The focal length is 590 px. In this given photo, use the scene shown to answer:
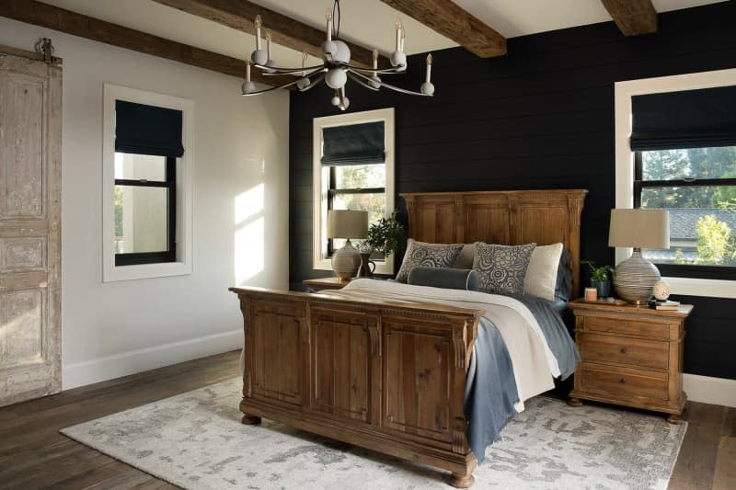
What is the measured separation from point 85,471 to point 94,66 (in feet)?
10.6

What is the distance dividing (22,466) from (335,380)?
5.76ft

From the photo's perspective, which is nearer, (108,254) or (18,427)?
(18,427)

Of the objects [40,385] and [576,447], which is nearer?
[576,447]

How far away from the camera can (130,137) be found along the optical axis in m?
5.09

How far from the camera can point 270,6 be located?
442 centimetres

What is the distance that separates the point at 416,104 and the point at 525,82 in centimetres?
109

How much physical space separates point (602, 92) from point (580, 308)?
5.82ft

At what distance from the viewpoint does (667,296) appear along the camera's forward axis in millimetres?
4113

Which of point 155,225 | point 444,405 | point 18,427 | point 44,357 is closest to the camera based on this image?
point 444,405

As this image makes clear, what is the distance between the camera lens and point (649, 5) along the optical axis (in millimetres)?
3977

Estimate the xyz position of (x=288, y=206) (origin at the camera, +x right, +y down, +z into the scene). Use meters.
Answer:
(-0.91, -0.44, 6.74)

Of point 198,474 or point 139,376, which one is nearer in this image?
point 198,474

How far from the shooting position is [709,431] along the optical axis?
3.76 meters

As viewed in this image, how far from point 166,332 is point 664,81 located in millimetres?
4695

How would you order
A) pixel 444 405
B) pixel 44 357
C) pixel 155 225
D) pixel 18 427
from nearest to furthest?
pixel 444 405, pixel 18 427, pixel 44 357, pixel 155 225

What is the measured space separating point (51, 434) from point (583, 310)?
363 centimetres

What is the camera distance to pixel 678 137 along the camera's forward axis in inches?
172

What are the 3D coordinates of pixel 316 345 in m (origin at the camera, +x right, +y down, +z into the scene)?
(-0.31, 0.60, 3.53)

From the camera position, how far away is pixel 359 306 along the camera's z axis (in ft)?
10.9

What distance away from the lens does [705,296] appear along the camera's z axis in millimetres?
4324

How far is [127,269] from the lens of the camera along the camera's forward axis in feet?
16.7

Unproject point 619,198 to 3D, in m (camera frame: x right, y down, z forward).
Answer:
(1.97, -0.37, 4.60)
